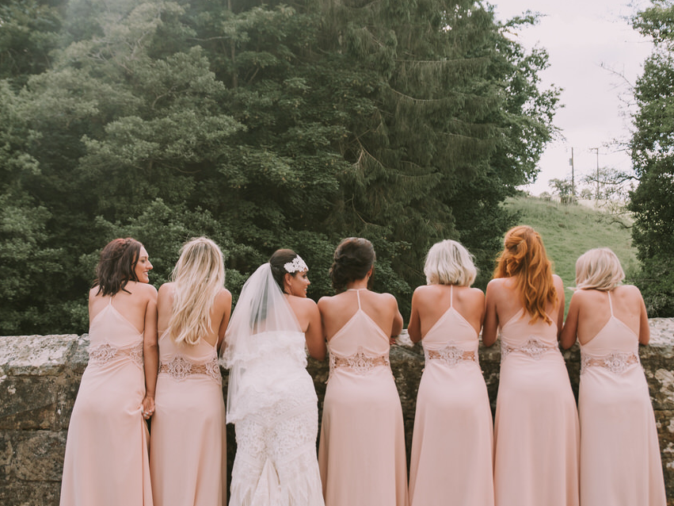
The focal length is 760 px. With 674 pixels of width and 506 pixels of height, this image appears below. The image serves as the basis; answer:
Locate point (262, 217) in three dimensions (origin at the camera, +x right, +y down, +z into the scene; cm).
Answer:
(-146, -69, 1502)

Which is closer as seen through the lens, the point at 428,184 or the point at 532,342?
the point at 532,342

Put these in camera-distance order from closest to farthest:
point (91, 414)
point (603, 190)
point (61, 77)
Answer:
point (91, 414) → point (61, 77) → point (603, 190)

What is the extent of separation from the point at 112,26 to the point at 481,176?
30.9ft

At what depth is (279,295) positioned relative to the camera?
369cm

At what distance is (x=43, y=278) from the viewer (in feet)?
42.3

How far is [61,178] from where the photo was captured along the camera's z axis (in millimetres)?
13367

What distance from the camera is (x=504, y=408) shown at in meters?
3.71

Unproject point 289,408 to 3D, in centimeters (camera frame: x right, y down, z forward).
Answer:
(-22, 72, 351)

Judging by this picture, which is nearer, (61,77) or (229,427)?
(229,427)

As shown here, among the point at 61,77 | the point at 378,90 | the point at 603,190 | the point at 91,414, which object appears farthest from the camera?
the point at 603,190

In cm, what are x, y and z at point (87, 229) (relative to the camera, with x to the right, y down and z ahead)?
(-436, -41, 1344)

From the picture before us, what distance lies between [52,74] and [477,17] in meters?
9.15

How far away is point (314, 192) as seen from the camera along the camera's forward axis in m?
15.1

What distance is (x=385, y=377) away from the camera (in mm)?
3740

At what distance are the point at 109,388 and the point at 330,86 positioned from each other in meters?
12.8

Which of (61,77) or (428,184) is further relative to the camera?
(428,184)

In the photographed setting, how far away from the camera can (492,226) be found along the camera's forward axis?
20.2m

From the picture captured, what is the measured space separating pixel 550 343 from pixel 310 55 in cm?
1330

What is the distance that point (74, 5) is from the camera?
1381 centimetres

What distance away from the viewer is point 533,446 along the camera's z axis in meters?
3.68

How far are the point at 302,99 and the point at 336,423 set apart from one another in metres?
12.1

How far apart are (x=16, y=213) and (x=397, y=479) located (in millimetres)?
10292
